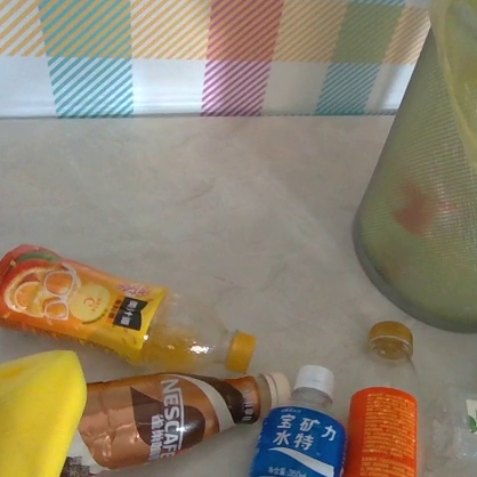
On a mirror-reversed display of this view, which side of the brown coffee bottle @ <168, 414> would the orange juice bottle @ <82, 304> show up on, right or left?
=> right
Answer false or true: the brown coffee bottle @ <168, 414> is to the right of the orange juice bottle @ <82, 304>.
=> true
